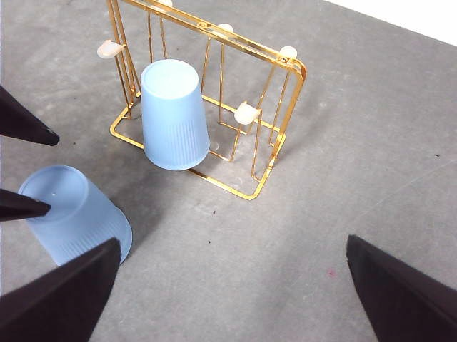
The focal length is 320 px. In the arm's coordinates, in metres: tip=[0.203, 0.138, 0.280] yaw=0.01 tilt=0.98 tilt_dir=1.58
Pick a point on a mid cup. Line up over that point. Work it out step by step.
Mid cup: at (171, 117)
Going straight down, the gripper lands at: (229, 341)
Error right in the picture ~ -0.062 m
Error up in the picture ~ 0.182 m
Picture right, in the arm's axes = (cos(yaw), sin(yaw)) = (cos(0.01), sin(0.01)) = (1.000, 0.010)
Picture up, in the arm's axes = (-sin(yaw), cos(yaw)) = (-0.010, 1.000)
Move = error right * picture right + error up * picture up = -0.062 * (1.000, 0.010) + 0.182 * (-0.010, 1.000) = (-0.064, 0.181) m
New position = tip + move = (0.203, 0.138) + (-0.064, 0.181) = (0.139, 0.319) m
Distance to move = sqrt((-0.064)**2 + 0.181**2) = 0.192 m
Lined up before the move (within 0.02 m)? 0.192 >= 0.02, so no
